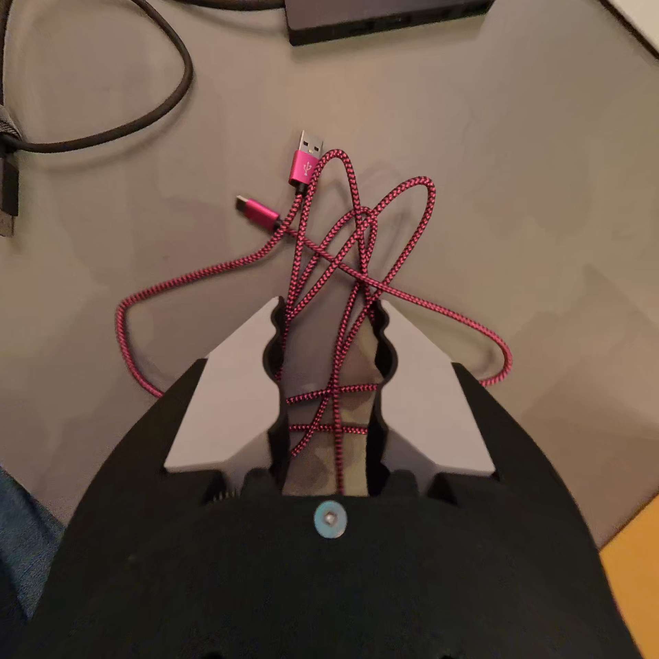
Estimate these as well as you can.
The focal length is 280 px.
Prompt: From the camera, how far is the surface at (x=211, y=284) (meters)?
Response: 0.154 m.

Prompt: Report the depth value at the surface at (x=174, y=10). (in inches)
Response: 5.8 in.

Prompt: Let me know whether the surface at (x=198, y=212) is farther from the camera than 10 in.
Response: No.

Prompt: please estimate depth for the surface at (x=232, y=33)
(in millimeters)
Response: 148 mm.

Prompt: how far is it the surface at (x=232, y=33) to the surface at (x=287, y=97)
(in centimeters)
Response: 4.4 cm.

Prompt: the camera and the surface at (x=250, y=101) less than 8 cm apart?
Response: No.

